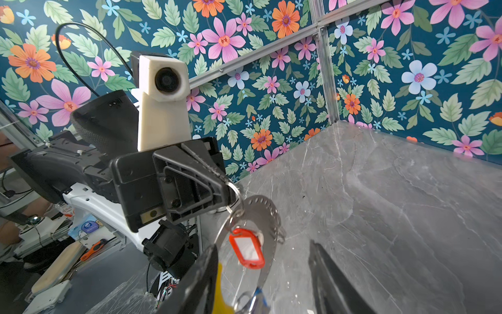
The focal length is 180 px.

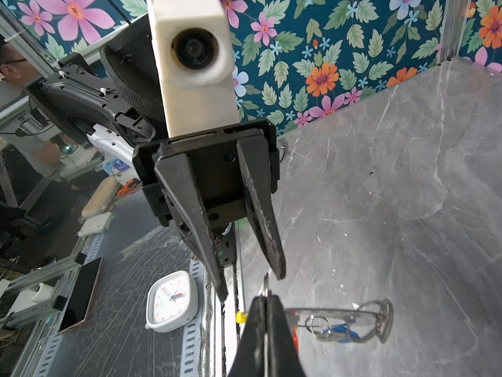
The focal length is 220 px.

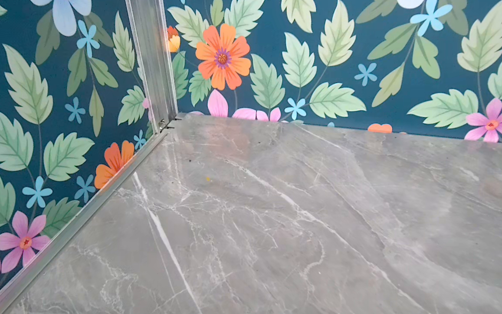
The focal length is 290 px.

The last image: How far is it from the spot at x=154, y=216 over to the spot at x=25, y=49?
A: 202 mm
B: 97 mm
A
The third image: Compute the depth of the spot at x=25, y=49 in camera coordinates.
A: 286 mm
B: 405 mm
A
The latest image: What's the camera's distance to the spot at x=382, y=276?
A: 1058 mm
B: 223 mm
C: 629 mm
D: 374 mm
B
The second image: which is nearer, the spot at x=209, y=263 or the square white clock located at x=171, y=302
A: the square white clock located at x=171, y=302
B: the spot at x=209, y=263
B
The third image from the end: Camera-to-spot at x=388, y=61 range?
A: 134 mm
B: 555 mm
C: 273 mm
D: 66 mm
B
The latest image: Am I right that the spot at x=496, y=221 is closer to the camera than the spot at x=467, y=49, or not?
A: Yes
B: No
A
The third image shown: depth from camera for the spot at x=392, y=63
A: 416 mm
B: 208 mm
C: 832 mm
A
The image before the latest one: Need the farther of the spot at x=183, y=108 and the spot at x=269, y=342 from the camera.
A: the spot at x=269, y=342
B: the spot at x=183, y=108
B
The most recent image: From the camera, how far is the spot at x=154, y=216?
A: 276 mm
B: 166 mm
A
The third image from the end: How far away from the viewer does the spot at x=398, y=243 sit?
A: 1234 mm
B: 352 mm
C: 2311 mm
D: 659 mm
B
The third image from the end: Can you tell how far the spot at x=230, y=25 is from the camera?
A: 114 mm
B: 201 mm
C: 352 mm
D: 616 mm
D
